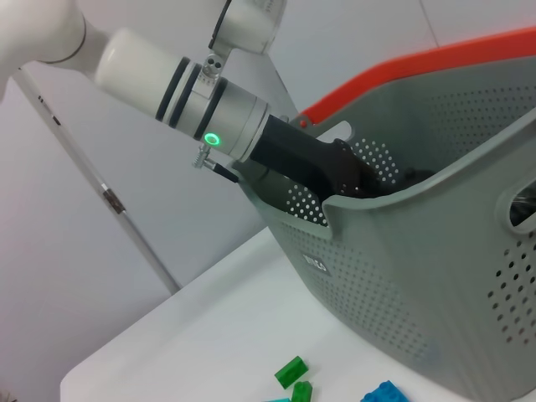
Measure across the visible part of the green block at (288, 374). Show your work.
Physical span: about 3.0 cm
Edges: (280, 382), (303, 362)
Span in pixels = sqrt((303 - 280)^2 + (382 - 362)^2) = 30 px
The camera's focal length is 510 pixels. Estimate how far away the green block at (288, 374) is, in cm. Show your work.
Distance from the camera = focal length * physical span / span in pixels = 510 * 3.0 / 30 = 51.0 cm
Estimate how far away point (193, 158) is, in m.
0.856
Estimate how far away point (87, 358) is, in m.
0.804
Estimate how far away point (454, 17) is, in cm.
52.3
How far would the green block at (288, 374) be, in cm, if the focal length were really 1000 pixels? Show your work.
Distance from the camera = focal length * physical span / span in pixels = 1000 * 3.0 / 30 = 100.0 cm
